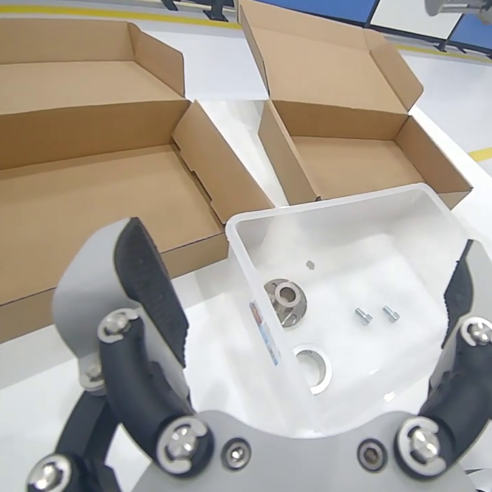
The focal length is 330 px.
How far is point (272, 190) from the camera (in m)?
0.48
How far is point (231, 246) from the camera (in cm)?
29.3
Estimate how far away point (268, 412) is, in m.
0.31
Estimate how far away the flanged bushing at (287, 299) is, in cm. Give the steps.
Real size ~ 5.4 cm
Edges: (279, 279), (298, 322)
Size in pixels = sqrt((298 - 279)**2 + (322 - 279)**2) = 47 px
Depth = focal length * real size / size in pixels = 330 * 5.4 / 47 = 37.9 cm
